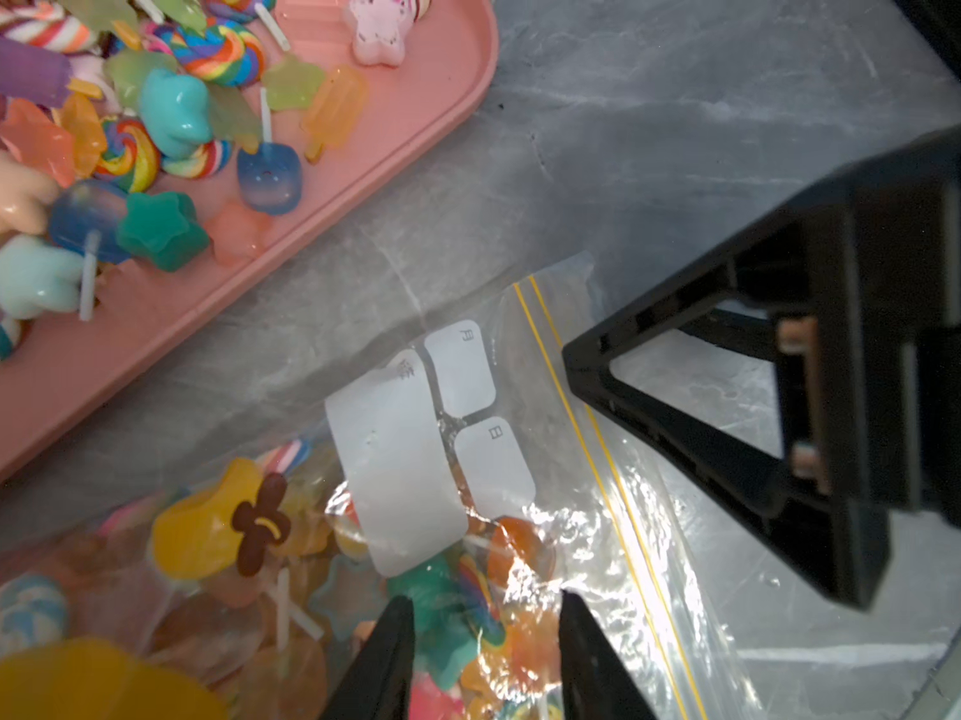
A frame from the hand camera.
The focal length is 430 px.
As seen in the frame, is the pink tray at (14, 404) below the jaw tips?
No.
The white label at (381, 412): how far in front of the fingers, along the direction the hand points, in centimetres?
4.2 centimetres.
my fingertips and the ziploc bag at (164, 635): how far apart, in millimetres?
75 millimetres.
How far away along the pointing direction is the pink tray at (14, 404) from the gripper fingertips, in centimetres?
4.9 centimetres.
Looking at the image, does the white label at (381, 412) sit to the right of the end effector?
No.
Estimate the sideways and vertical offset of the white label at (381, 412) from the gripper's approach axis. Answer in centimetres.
3.1 centimetres left, then 2.4 centimetres up.
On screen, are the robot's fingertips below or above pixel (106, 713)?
Above.
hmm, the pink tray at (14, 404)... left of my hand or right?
Left.
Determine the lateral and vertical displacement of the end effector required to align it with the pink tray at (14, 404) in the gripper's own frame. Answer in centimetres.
14.3 centimetres left, then 2.2 centimetres up.
